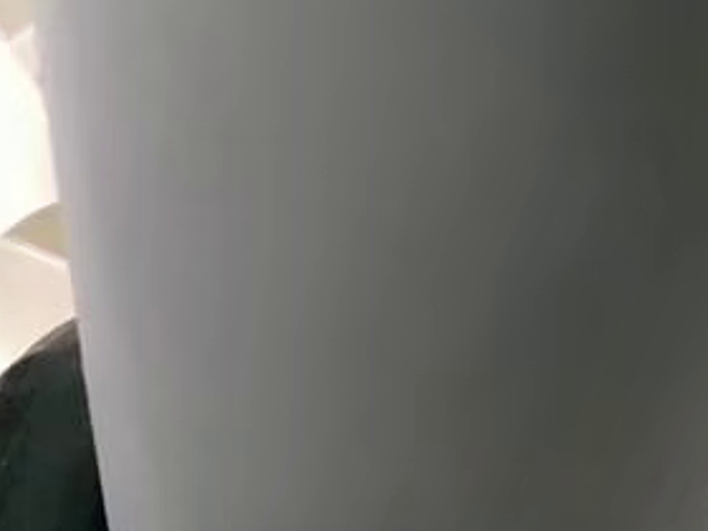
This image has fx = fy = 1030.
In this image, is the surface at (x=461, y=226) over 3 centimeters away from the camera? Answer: Yep
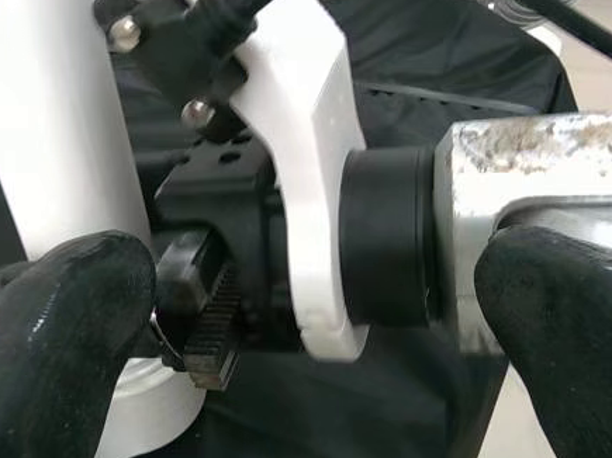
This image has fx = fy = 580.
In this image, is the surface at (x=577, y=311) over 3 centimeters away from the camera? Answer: Yep
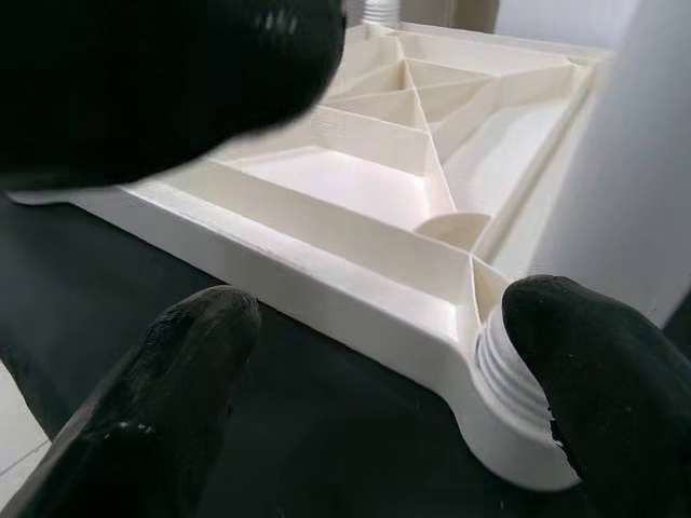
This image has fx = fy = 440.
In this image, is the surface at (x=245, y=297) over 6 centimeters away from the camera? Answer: Yep
